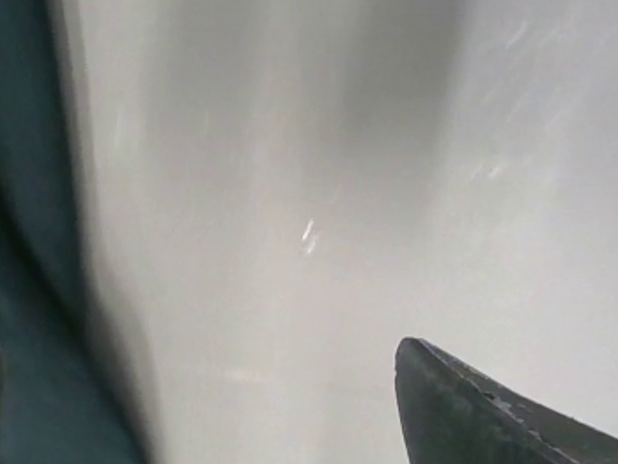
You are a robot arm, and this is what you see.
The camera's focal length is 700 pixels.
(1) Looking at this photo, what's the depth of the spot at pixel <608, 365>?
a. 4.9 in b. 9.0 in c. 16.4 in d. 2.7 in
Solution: b
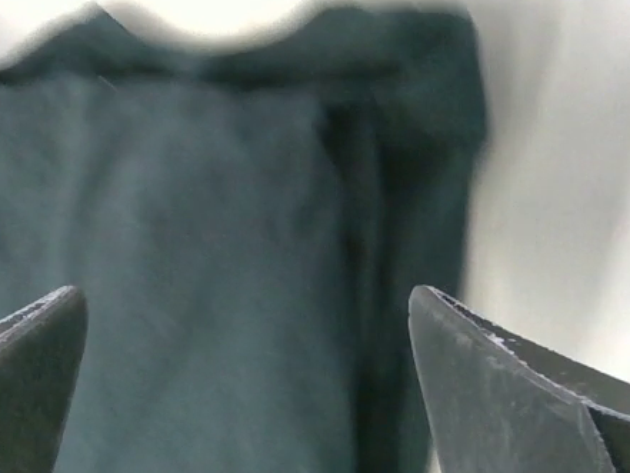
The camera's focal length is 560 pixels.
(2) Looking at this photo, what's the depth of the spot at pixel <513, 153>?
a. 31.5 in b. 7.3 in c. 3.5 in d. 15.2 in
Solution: b
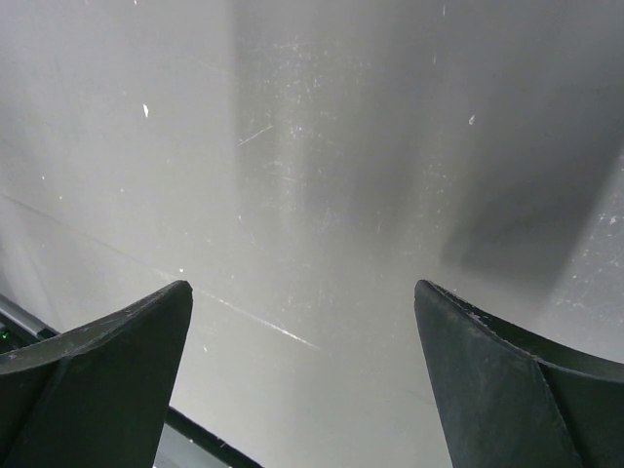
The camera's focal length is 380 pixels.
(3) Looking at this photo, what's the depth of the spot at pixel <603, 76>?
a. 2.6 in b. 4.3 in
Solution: b
